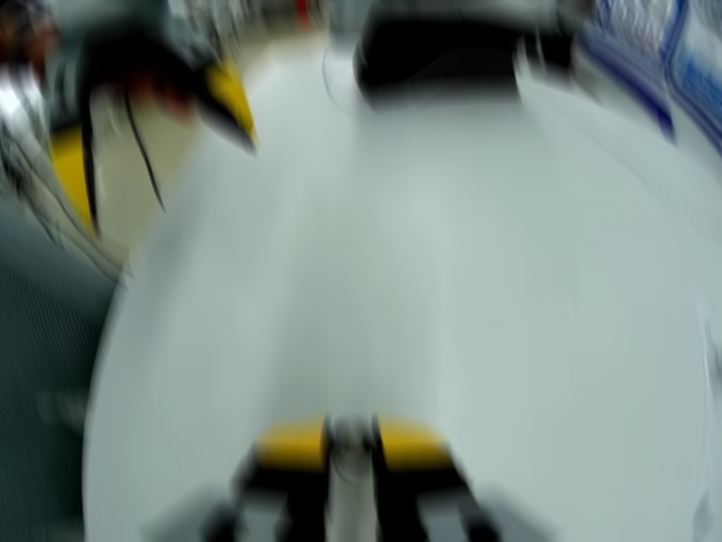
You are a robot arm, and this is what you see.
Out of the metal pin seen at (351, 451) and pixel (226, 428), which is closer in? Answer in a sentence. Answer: The metal pin seen at (351, 451) is closest.
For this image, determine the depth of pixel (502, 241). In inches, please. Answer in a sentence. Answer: The depth is 8.1 inches.
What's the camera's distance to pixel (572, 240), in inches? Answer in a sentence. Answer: The camera is 8.1 inches from pixel (572, 240).
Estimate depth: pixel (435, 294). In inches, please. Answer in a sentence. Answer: It's roughly 7.4 inches from the lens.
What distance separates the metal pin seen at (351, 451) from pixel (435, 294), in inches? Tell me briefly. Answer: roughly 4.5 inches
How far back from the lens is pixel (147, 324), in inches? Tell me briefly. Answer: 7.2 inches, roughly.
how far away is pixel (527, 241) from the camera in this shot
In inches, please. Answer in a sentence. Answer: It's 8.1 inches away.
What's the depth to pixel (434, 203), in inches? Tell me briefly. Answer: Roughly 8.9 inches.
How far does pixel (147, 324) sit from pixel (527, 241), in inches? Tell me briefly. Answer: 11.6 inches
